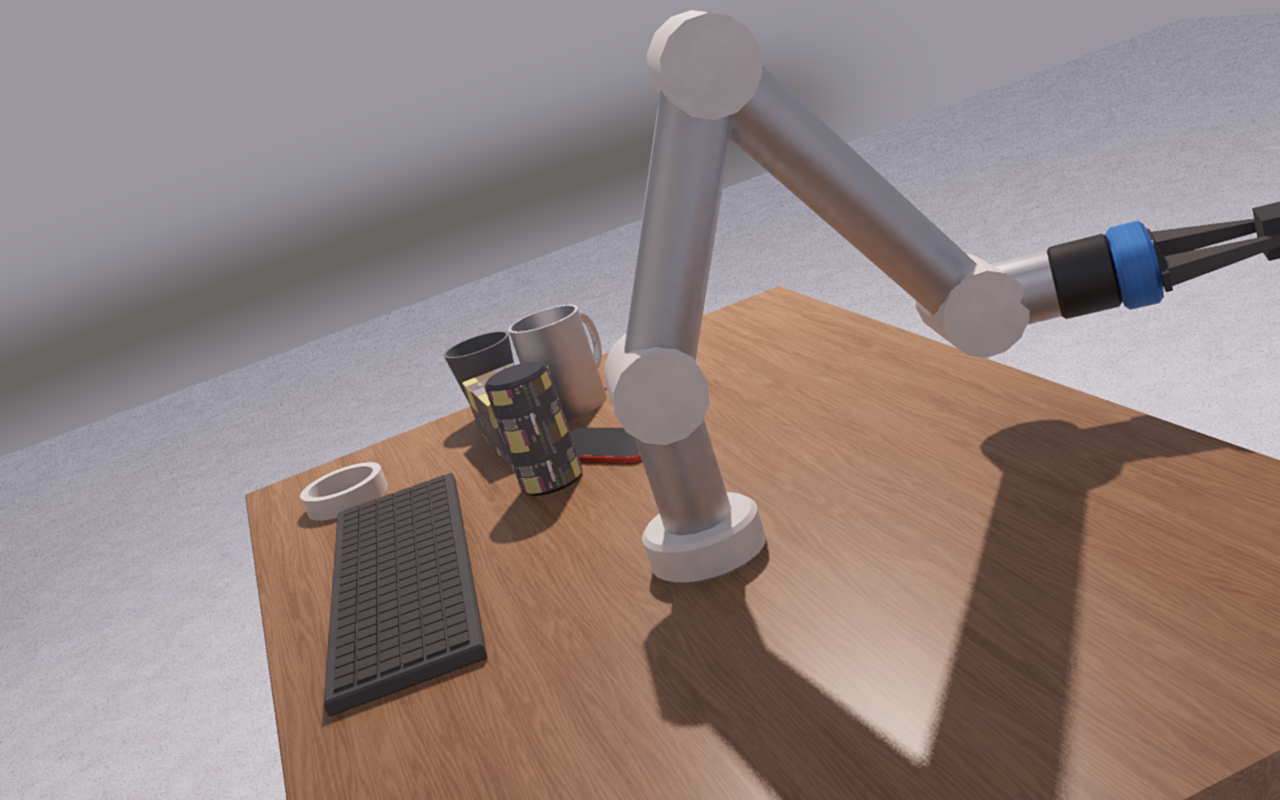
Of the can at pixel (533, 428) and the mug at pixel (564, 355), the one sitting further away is the mug.
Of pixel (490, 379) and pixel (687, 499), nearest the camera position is pixel (687, 499).
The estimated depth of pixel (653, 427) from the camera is 105cm.
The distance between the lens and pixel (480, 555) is 128cm.
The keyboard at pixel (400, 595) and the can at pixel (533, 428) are 23cm apart.
